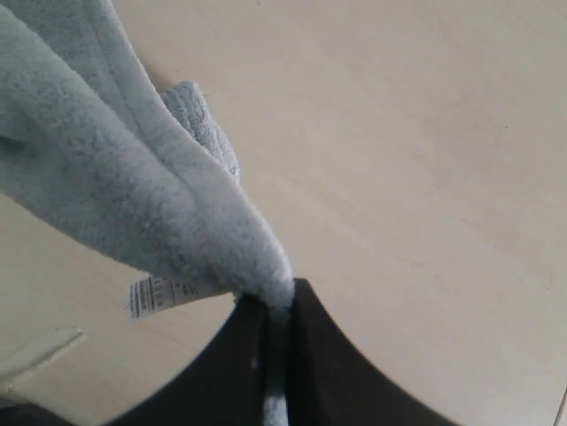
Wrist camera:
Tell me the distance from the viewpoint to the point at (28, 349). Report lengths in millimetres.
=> 285
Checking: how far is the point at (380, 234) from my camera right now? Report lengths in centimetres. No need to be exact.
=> 38
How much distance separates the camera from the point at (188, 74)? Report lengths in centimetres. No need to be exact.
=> 34
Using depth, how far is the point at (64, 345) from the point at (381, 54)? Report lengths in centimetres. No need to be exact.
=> 35
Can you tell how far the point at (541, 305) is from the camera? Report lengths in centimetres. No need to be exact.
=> 44
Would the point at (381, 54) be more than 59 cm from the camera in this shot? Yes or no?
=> no
